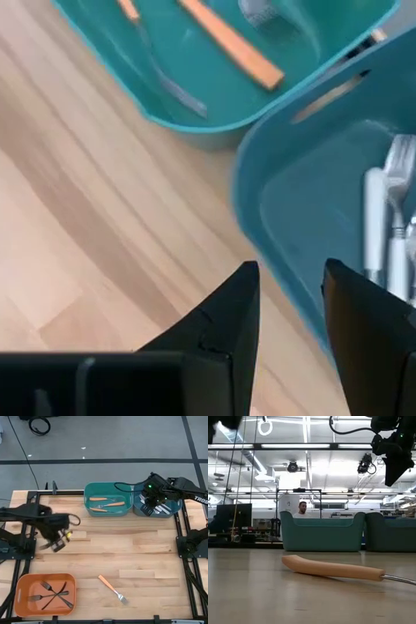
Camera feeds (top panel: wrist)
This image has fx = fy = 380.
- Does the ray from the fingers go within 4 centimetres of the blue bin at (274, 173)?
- yep
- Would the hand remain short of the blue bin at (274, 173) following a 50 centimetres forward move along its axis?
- nope
